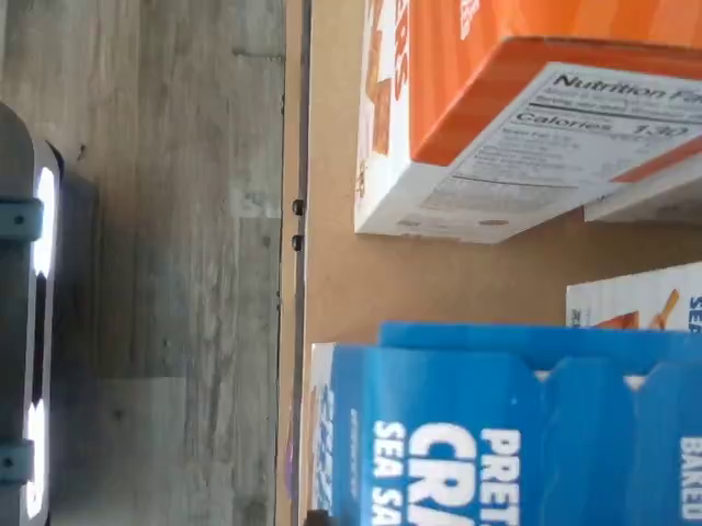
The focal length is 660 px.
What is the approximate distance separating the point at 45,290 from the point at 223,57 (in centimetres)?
50.8

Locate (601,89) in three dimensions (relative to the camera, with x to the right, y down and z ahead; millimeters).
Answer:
(49, -38, 135)

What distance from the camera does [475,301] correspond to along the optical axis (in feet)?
1.075

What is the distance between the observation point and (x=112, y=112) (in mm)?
1015

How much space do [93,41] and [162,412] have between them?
1.889 ft

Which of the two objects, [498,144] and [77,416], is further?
[77,416]

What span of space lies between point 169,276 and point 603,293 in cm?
80.9

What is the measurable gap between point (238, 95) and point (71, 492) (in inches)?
25.15

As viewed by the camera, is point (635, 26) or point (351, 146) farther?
point (351, 146)

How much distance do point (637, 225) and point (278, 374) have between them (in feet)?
2.439

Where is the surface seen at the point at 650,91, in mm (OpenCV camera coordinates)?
(59, -37, 135)

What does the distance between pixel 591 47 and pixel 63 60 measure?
1060mm

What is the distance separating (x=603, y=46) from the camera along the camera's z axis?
0.388 feet

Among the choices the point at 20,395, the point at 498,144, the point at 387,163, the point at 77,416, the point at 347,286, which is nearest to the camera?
the point at 498,144

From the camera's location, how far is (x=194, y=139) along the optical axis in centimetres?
102.9

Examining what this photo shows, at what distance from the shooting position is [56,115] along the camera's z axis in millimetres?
1002

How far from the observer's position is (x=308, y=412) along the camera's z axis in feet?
1.013

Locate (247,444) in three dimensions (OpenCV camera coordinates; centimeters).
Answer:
(-16.9, 25.3, 98.9)

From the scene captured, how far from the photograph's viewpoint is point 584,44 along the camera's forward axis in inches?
4.63

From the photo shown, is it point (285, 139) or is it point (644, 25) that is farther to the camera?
point (285, 139)

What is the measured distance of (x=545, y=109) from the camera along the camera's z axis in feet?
0.482

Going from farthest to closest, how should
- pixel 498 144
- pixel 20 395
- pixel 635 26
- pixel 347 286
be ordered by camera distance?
pixel 20 395
pixel 347 286
pixel 498 144
pixel 635 26

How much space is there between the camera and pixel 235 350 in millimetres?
1002
